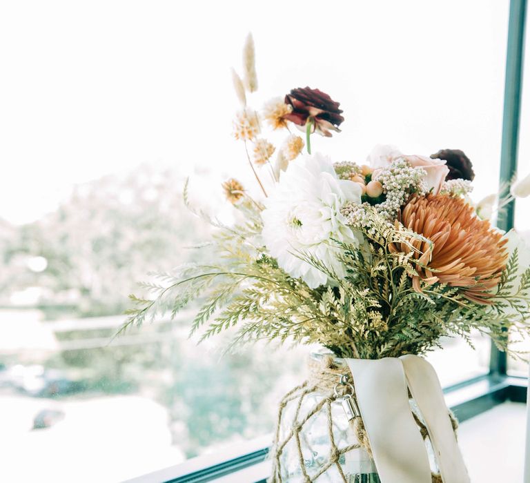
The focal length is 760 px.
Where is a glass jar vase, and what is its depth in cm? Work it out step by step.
Location: (319, 432)
Opposite edges: (314, 354), (324, 481)
Span in pixels = √((324 − 314)² + (481 − 354)²) = 127 px
Real span ≈ 10.8 cm
Distance from the camera = focal length × real span / span in pixels = 760 × 10.8 / 127 = 64.6 cm
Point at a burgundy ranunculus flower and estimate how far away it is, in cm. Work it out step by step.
Location: (314, 110)
Opposite edges: (285, 96), (339, 124)
Span in pixels = √((339 − 285)² + (124 − 96)²) = 61 px
Real span ≈ 5.2 cm
Distance from the camera = focal length × real span / span in pixels = 760 × 5.2 / 61 = 64.8 cm
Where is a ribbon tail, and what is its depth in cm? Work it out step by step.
Location: (390, 421)
Opposite edges: (369, 360), (410, 481)
Span in pixels = √((410 − 369)² + (481 − 360)²) = 128 px
Real span ≈ 10.3 cm
Distance from the camera = focal length × real span / span in pixels = 760 × 10.3 / 128 = 61.2 cm
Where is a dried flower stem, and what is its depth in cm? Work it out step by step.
Location: (254, 171)
Opposite edges: (245, 141), (266, 197)
Span in pixels = √((266 − 245)² + (197 − 141)²) = 60 px
Real span ≈ 5.3 cm
Distance from the camera = focal length × real span / span in pixels = 760 × 5.3 / 60 = 67.1 cm
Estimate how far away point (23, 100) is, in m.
0.71
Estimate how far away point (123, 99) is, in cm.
79.2
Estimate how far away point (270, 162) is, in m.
0.68
